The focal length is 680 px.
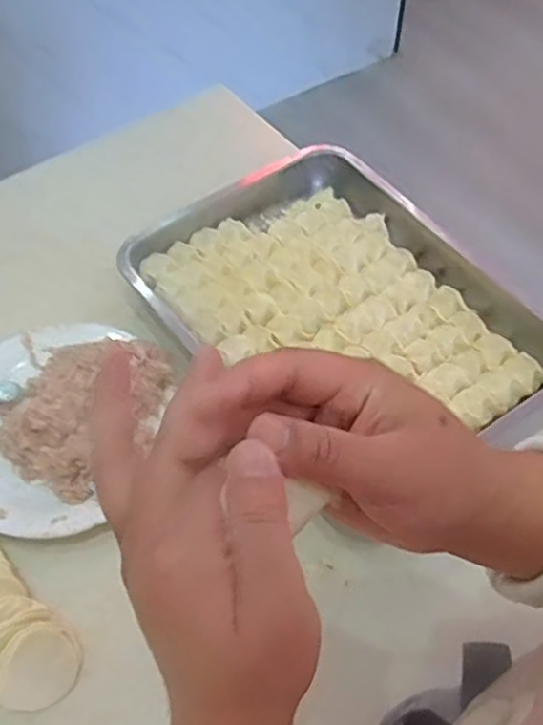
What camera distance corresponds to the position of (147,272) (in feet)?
2.348

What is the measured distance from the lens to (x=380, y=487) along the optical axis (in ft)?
0.800

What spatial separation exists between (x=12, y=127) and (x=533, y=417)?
1.590m

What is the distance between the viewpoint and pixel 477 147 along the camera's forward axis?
6.863 feet

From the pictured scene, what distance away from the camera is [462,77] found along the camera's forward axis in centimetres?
231.0

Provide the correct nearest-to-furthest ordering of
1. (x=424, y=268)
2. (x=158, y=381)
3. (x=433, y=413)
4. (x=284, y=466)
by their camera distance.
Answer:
(x=284, y=466), (x=433, y=413), (x=158, y=381), (x=424, y=268)

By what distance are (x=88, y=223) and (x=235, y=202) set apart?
6.48 inches

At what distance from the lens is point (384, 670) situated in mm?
504

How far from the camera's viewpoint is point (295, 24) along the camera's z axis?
6.735 feet

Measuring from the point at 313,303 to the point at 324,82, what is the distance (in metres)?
1.703

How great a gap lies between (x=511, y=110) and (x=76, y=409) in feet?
6.433

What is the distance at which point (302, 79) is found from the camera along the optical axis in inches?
85.30

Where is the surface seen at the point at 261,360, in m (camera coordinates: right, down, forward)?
(-0.004, 0.000, 0.247)

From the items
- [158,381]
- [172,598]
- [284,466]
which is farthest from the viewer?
[158,381]

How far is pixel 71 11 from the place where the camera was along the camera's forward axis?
67.02 inches

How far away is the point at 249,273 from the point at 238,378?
0.486 m

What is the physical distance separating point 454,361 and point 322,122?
1.629 metres

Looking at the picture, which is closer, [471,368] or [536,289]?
[471,368]

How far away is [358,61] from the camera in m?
2.280

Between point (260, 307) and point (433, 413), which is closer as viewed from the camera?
point (433, 413)

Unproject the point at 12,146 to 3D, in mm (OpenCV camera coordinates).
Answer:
(-654, -532, 1806)

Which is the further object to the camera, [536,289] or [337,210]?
[536,289]

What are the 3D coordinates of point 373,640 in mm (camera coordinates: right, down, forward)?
(81, 221, 514)
